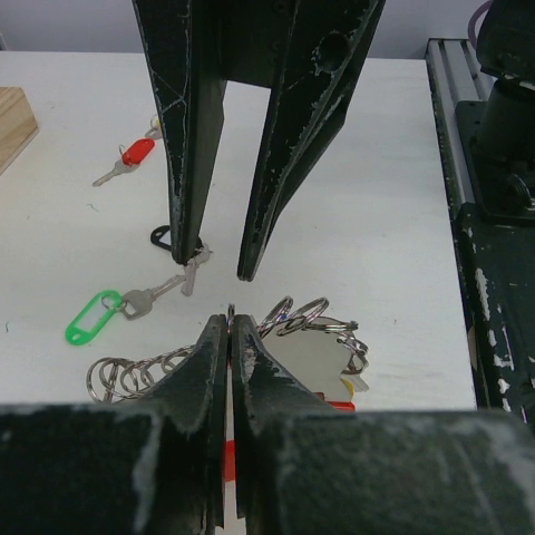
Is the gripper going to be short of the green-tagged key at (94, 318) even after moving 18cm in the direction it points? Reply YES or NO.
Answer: NO
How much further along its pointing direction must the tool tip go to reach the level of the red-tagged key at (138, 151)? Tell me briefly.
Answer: 30.0cm in the pointing direction.
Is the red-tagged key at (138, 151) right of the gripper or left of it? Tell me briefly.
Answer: I'd say left.
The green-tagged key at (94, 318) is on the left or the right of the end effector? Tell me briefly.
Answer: left
